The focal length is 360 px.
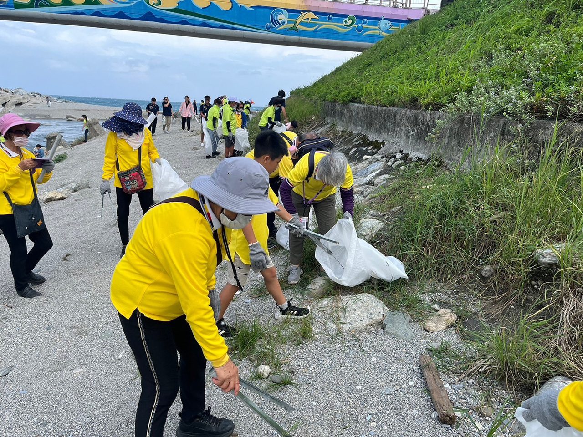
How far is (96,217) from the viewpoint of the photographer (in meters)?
6.41

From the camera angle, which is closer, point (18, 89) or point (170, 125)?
point (170, 125)

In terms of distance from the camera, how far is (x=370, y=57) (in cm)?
1001

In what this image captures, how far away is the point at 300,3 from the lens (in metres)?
18.2

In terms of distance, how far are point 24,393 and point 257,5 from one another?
1948 cm

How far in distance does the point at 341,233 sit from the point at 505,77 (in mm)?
2929

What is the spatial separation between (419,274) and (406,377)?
103 cm

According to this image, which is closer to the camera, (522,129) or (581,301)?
(581,301)

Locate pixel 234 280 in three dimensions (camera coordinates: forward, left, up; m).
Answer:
(2.80, 0.44, -0.48)

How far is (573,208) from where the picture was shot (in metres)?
2.68

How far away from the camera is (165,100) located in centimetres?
1561

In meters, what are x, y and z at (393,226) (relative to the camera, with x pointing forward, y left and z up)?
(3.64, -1.03, -0.08)

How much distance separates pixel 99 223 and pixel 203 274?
5430 millimetres

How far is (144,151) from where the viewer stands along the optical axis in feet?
14.1

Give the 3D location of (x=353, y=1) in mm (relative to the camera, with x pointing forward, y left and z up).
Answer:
(18547, -3178, 11199)

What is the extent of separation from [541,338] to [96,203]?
7507 millimetres

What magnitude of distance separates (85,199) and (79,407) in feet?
20.5

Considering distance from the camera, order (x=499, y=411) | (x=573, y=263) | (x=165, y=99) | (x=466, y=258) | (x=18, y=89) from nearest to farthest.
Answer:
(x=499, y=411), (x=573, y=263), (x=466, y=258), (x=165, y=99), (x=18, y=89)

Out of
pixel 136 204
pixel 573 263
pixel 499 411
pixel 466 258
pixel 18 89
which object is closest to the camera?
pixel 499 411

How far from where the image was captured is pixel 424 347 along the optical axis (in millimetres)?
2627

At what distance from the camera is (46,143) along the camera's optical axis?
44.0ft

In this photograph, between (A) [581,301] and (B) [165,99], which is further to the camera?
(B) [165,99]

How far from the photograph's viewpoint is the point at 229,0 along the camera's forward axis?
17.6m
